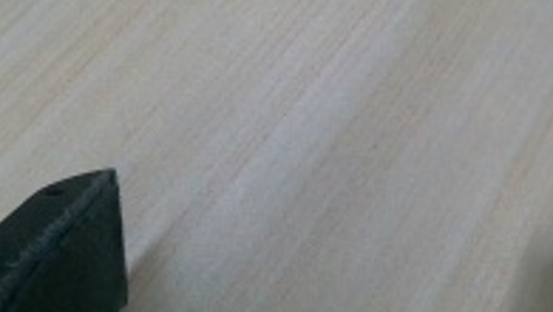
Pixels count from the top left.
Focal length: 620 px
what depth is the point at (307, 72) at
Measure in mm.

126mm.

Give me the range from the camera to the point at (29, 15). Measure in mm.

137mm.

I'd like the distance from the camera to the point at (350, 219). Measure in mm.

110mm.

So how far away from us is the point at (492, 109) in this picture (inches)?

4.7in.

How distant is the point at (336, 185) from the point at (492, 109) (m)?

0.035m.

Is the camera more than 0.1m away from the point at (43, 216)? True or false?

False.

